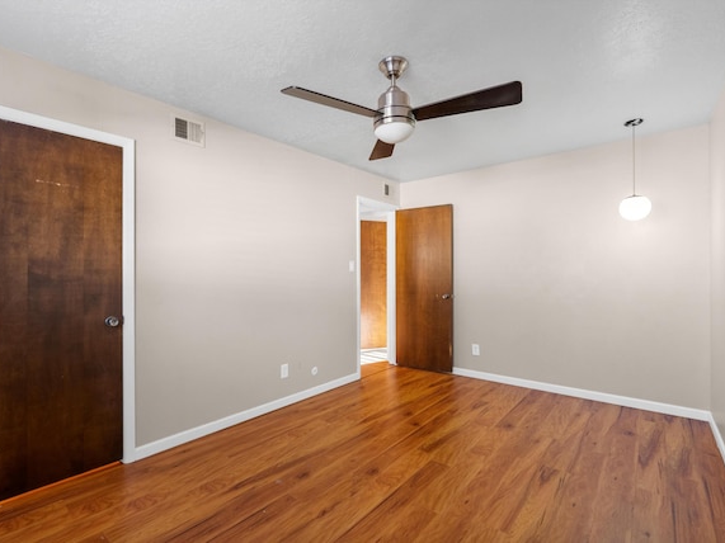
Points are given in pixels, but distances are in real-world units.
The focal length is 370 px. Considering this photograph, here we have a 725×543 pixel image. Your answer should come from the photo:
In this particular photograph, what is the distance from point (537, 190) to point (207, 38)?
338cm

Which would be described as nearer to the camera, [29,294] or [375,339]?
[29,294]

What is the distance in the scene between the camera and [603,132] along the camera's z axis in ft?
10.8

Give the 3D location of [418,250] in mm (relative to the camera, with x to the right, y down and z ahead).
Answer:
(701, -264, 4767)

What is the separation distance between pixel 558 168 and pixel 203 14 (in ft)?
11.4

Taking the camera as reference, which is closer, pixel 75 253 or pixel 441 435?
pixel 75 253

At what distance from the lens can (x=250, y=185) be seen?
3.15m

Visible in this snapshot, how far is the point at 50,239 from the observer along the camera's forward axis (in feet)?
6.74

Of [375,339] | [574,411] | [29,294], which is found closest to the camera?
[29,294]

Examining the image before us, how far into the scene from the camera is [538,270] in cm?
399

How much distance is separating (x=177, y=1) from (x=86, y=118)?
1.09m

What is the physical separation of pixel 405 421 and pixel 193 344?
1.79m

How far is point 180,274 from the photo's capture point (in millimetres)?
2671

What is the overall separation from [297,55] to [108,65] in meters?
1.10

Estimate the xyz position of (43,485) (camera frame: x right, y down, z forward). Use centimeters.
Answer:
(-182, 122, 206)

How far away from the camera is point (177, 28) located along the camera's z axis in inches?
69.9

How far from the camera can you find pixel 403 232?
4.90 metres

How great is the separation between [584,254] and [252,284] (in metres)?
3.17

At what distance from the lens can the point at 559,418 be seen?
10.6ft

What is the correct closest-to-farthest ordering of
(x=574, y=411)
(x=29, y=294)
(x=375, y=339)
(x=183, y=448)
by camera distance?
(x=29, y=294) < (x=183, y=448) < (x=574, y=411) < (x=375, y=339)

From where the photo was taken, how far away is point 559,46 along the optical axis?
2.00 metres

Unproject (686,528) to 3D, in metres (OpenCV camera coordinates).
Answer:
(1.57, 1.25, 1.87)
